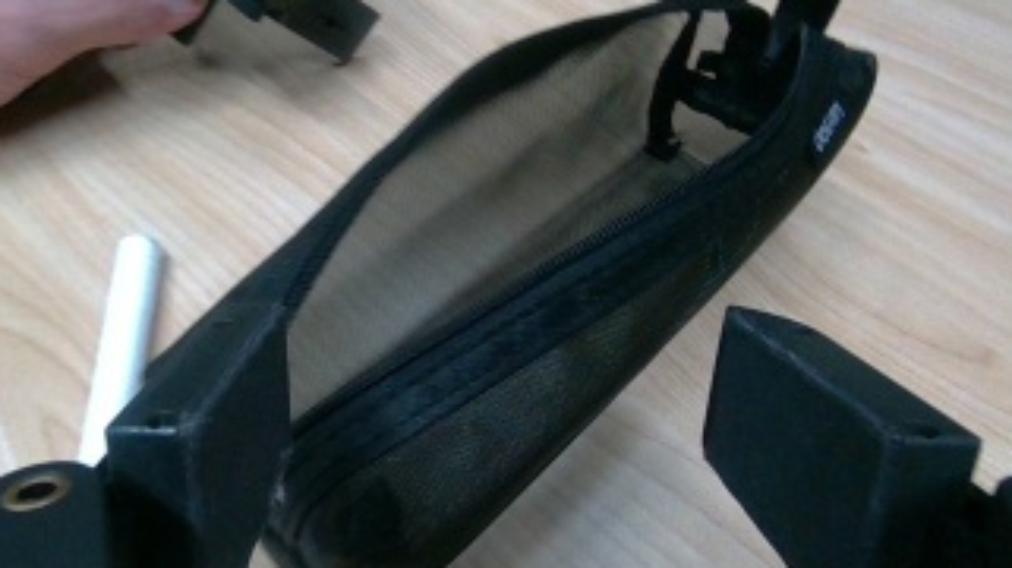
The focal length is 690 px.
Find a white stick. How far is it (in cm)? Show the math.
Location: (133, 298)
Edge pixels: (98, 347), (147, 356)
Size in pixels = √((147 − 98)² + (356 − 347)²) = 50 px
Real size ≈ 1.4 cm
Distance = focal length × real size / size in pixels = 690 × 1.4 / 50 = 19.3 cm
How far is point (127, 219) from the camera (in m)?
0.234
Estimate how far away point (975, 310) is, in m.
0.218
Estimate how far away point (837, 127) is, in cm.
18.5
